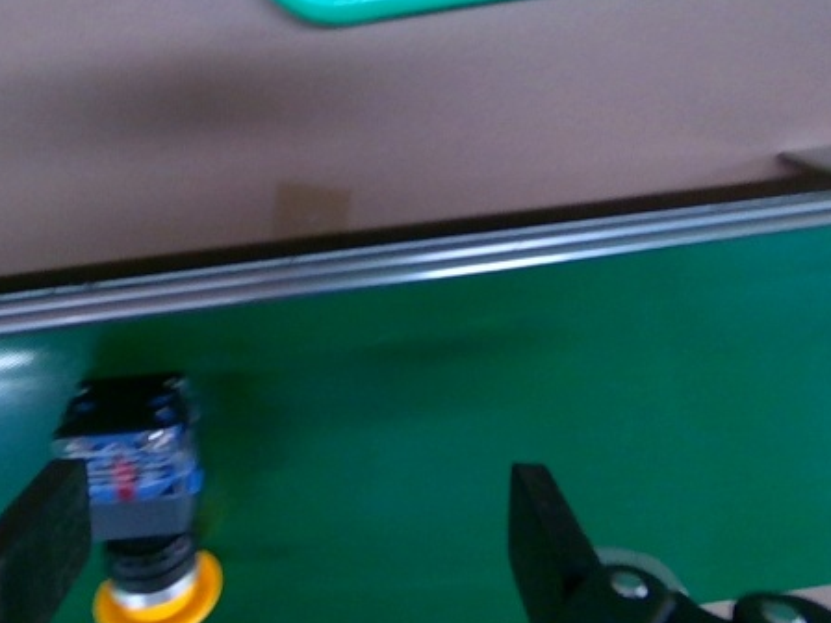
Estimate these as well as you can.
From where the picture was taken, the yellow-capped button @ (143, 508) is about 20.8 cm away.
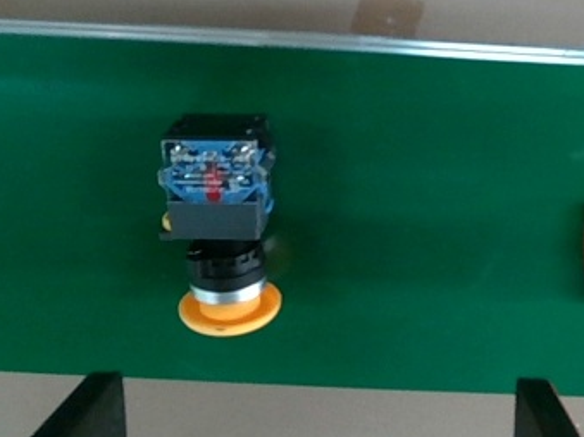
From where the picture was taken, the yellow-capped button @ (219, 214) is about 22.5 cm away.
